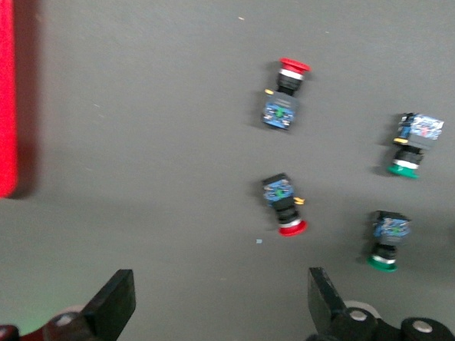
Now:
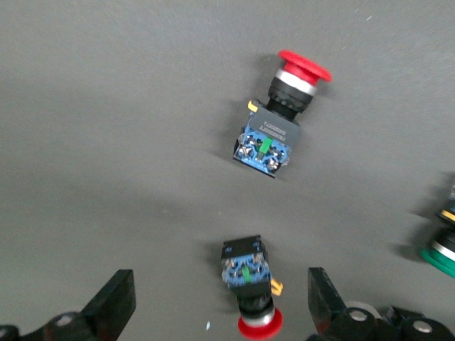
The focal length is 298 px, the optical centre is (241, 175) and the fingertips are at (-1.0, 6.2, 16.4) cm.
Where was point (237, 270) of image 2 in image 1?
[273, 191]
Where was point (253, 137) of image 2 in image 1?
[271, 108]
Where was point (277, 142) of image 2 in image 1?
[286, 109]
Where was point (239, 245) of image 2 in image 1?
[272, 179]
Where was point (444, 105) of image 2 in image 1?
[383, 74]
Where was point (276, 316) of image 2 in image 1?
[302, 221]
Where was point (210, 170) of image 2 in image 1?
[248, 135]
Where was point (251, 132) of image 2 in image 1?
[270, 105]
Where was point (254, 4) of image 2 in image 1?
[261, 35]
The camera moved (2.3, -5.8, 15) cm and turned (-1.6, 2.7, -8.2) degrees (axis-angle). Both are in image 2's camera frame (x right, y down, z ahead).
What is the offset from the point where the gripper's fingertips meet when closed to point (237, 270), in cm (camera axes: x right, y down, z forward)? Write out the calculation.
Match in image 1: (273, 191)
Lens distortion: small
Without the rotation = (273, 191) rotated by (1.6, -2.7, 8.2) degrees = (257, 186)
Disparity in y = 186 - 270 = -84 px
Pixels from centre = 186 - 175 = 11 px
Depth = (focal length * move down - pixels from centre * move ahead) / disparity = (298 * (-5.8) - 11 * 15) / (-84) = (-1728.4 - 165) / (-84) = -1893.4 / (-84) = 22.5 cm
Right of the camera = (x - centre x) * depth / focal length = (237 - 241) * 22.5 / 298 = -0.3 cm
Down from the camera = (y - centre y) * depth / focal length = (270 - 175) * 22.5 / 298 = 7.2 cm
From the fingertips = (right, down, depth) - fingertips = (-0.3, 7.2, 22.5) - (-1.0, 6.2, 16.4) = (0.7, 1.0, 6.1) cm
If I closed now, would that point be between the fingertips? no
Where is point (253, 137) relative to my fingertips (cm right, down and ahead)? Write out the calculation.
Match in image 1: (271, 108)
Lens distortion: small
Without the rotation = (271, 108) rotated by (1.6, -2.7, 8.2) degrees = (267, 104)
Disparity in y = 104 - 137 = -33 px
Pixels from centre = 104 - 175 = -71 px
Depth = (focal length * move down - pixels from centre * move ahead) / disparity = (298 * (-5.8) - (-71) * 15) / (-33) = (-1728.4 - (-1065)) / (-33) = -663.4 / (-33) = 20.1 cm
Right of the camera = (x - centre x) * depth / focal length = (253 - 241) * 20.1 / 298 = 0.8 cm
Down from the camera = (y - centre y) * depth / focal length = (137 - 175) * 20.1 / 298 = -2.6 cm
From the fingertips = (right, down, depth) - fingertips = (0.8, -2.6, 20.1) - (-1.0, 6.2, 16.4) = (1.8, -8.8, 3.7) cm
If I closed now, would that point be between the fingertips? no
